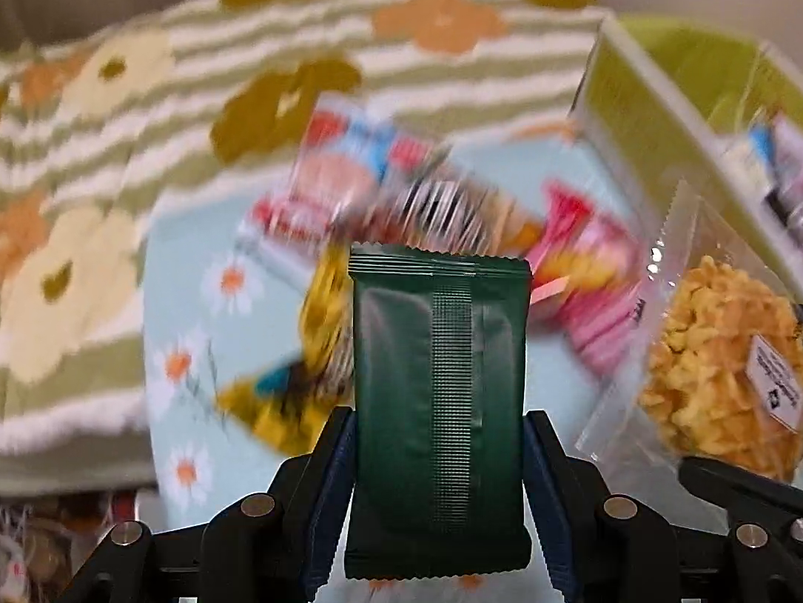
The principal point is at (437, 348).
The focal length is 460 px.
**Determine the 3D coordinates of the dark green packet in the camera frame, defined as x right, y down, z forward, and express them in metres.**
[0.000, 0.005, 0.122]

